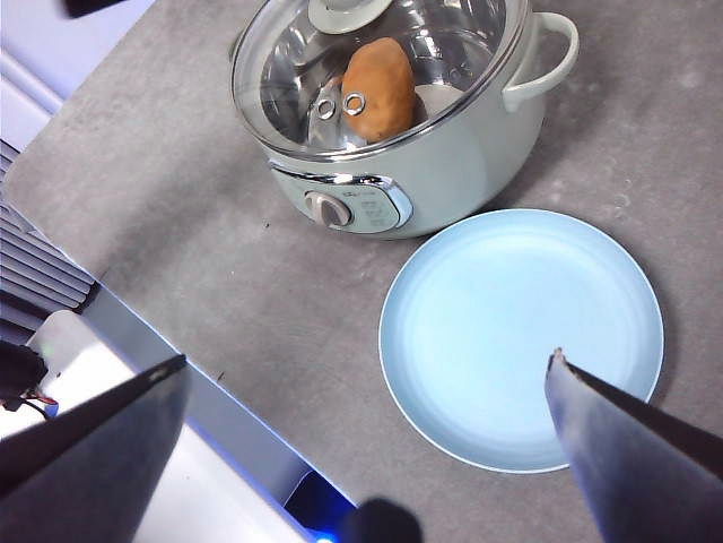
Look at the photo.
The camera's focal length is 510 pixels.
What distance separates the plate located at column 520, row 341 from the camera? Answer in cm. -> 38.8 cm.
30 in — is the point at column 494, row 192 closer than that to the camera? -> Yep.
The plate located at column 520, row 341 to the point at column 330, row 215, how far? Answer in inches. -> 6.9 in.
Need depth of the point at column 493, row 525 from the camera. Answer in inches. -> 13.7 in.
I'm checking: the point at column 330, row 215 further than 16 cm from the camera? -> Yep.
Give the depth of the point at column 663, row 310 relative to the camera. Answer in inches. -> 14.4 in.
